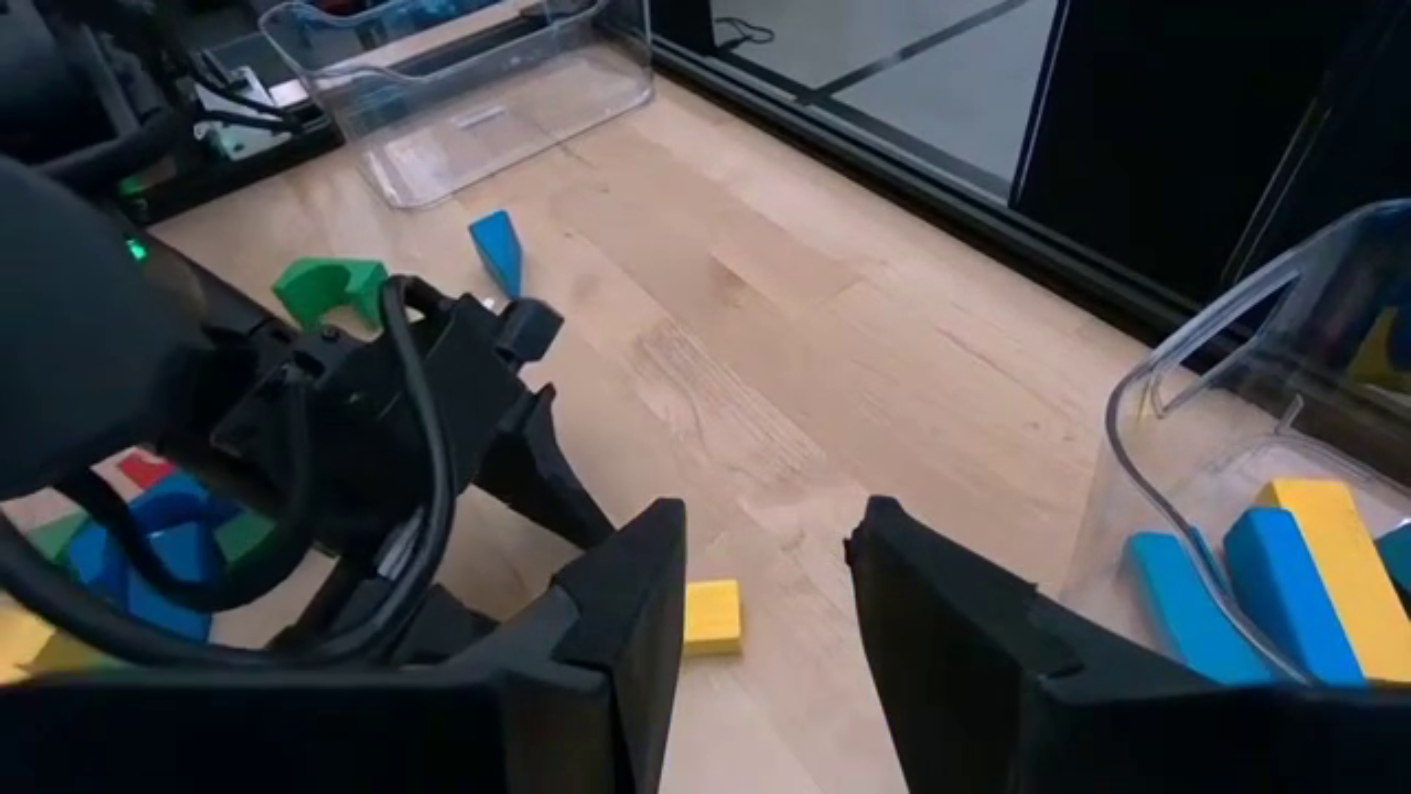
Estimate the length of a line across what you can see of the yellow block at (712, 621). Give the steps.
True size ~ 2.6 cm
Endpoints: (712, 581), (712, 653)
Size in pixels = 653 - 581 = 72 px
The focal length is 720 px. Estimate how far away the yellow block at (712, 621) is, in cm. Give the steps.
Distance from the camera = focal length * true size / size in pixels = 720 * 2.6 / 72 = 26.0 cm
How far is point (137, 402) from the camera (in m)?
0.145
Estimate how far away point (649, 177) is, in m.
0.496
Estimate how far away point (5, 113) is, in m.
0.188
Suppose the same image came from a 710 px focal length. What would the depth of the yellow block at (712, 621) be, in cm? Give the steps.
Distance from the camera = focal length * true size / size in pixels = 710 * 2.6 / 72 = 25.6 cm
